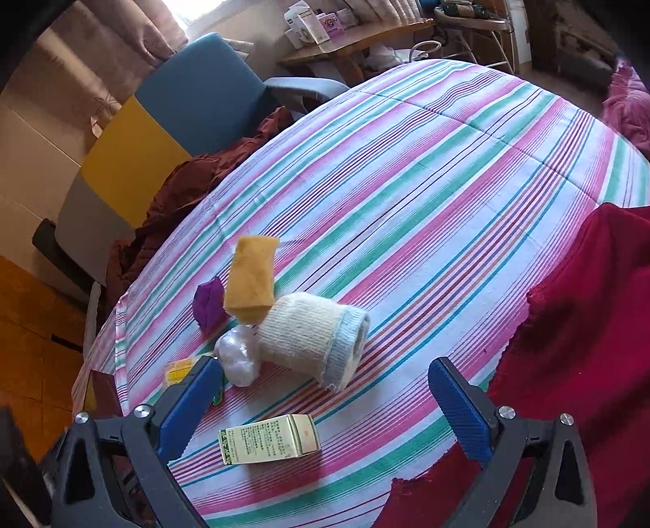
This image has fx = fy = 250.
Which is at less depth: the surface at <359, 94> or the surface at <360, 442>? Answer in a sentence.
The surface at <360, 442> is nearer the lens.

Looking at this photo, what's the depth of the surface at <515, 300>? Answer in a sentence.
The depth is 0.137m.

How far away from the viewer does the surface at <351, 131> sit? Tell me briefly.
Depth: 0.299m.

